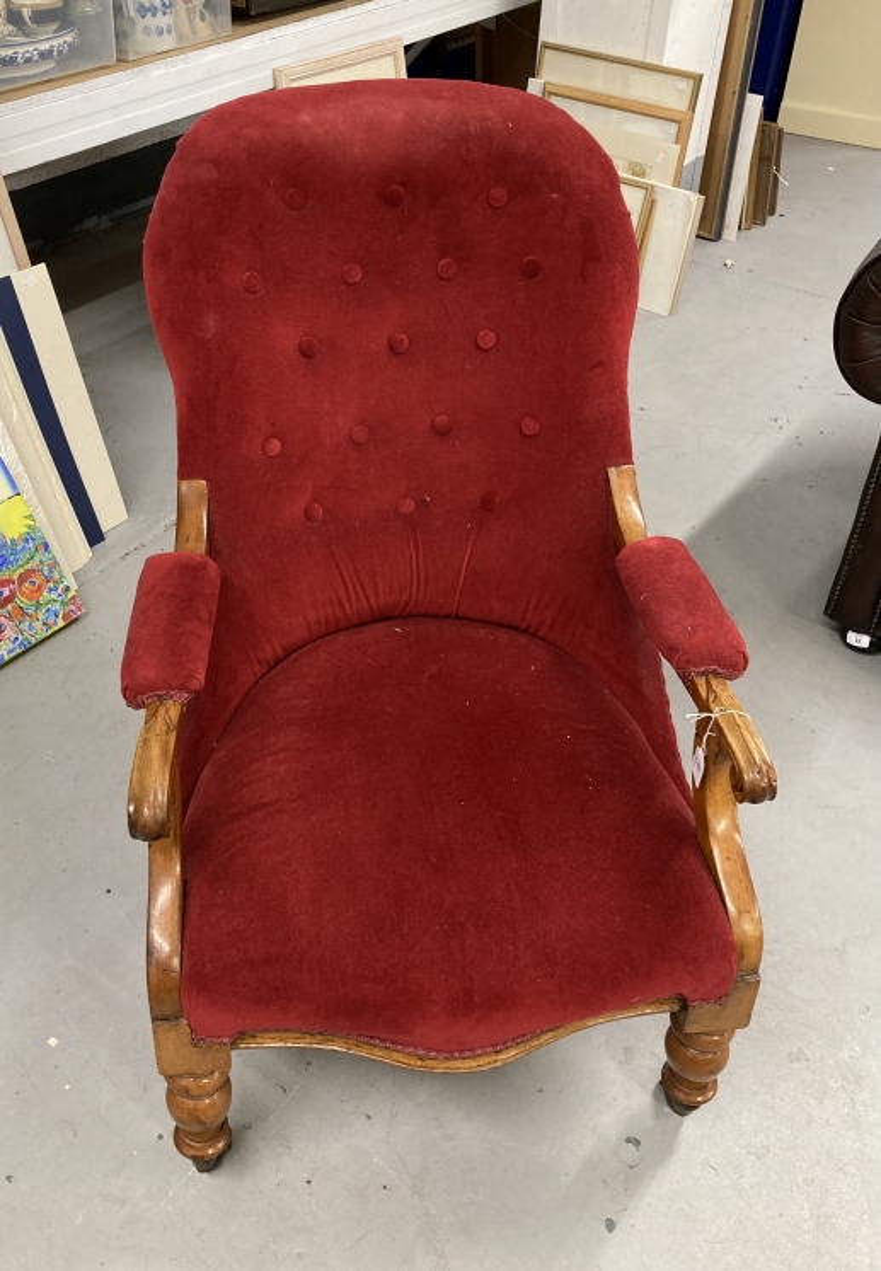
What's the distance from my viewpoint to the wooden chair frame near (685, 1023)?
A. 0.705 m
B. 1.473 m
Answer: B. 1.473 m
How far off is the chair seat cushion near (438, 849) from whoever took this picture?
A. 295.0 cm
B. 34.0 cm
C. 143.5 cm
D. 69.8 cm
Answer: C. 143.5 cm
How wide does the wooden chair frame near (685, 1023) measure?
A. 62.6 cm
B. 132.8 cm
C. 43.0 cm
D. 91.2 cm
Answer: A. 62.6 cm
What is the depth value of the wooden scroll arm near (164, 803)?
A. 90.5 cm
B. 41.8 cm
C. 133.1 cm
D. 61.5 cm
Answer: C. 133.1 cm
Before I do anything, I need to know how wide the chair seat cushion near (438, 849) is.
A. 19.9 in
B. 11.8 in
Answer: A. 19.9 in
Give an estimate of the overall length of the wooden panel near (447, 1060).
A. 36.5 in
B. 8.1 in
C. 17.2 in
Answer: C. 17.2 in
